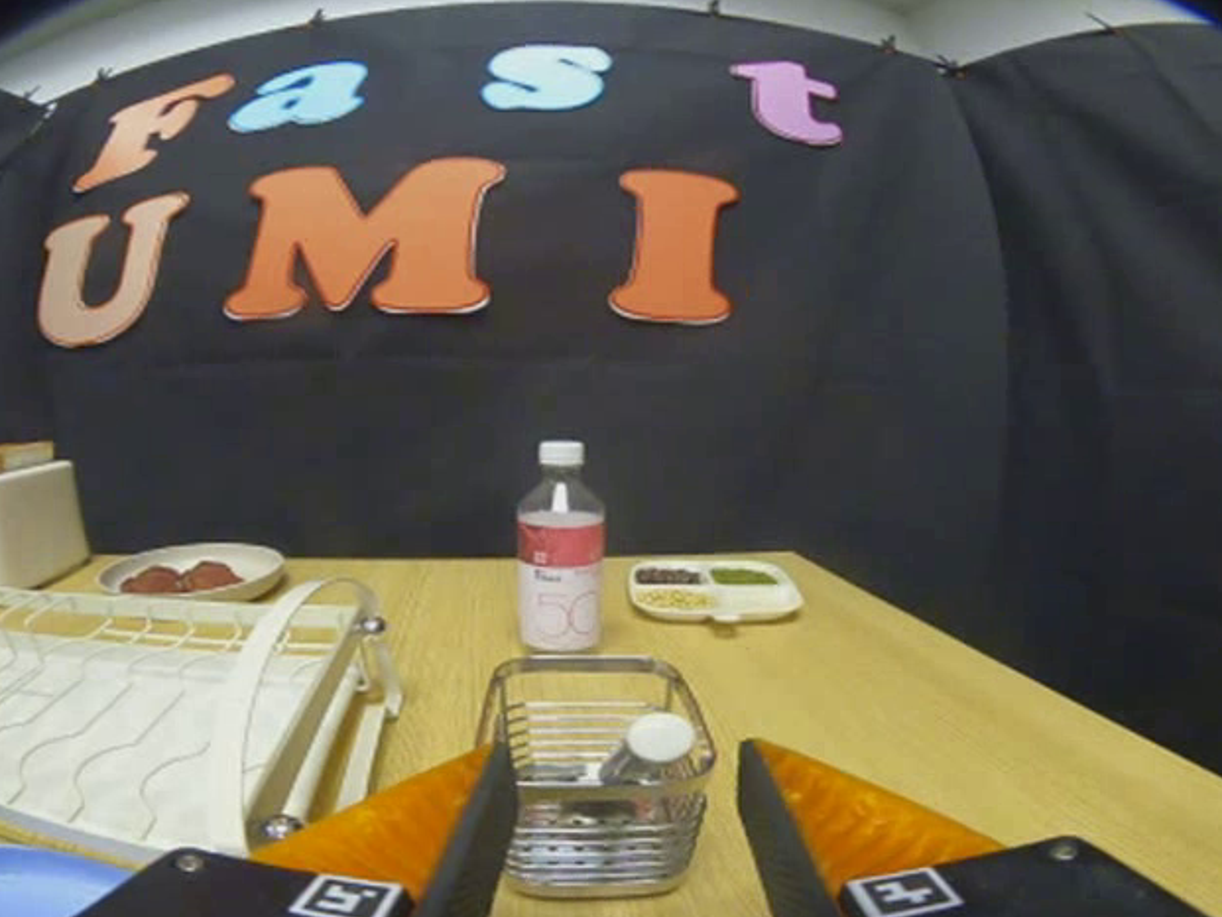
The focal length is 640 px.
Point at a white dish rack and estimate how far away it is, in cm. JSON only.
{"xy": [87, 713], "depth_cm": 30.0}
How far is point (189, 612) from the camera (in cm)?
39.0
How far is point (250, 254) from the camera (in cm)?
62.5
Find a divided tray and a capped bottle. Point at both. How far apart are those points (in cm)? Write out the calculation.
Divided tray: at (715, 589), depth ≈ 58.4 cm
Capped bottle: at (561, 548), depth ≈ 43.9 cm
Gap in the image plane ≈ 13.9 cm
Depth gap = 58.4 − 43.9 = 14.5 cm
Straight-line distance = √(gap in the image plane² + depth gap²) = √(13.9² + 14.5²) = 20.1 cm
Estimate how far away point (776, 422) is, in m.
0.772
